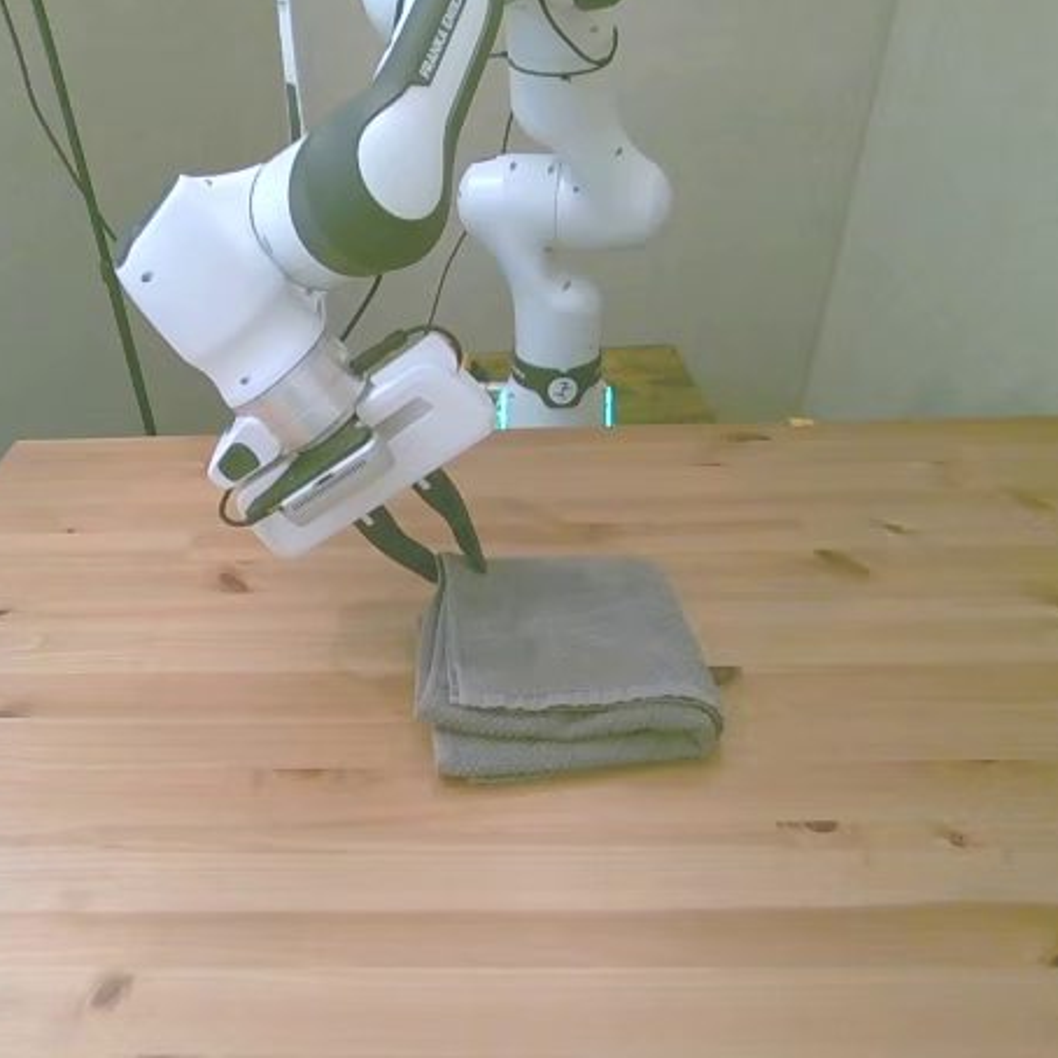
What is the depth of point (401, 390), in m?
0.618
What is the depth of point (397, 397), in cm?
62.1
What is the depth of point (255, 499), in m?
0.669
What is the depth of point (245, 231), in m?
0.589
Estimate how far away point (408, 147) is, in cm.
53.7
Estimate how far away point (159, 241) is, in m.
0.549
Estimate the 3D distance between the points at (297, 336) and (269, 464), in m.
0.099
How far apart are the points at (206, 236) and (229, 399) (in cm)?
10.8
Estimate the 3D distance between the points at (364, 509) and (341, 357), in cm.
12.2
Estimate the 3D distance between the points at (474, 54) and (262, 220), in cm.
17.4
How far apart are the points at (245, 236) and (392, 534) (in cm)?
24.1
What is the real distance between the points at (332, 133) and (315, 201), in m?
0.039
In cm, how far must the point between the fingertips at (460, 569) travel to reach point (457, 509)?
6.2
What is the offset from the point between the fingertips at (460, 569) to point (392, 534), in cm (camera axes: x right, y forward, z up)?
-5.2, -2.9, 2.9
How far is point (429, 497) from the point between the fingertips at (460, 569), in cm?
7.9
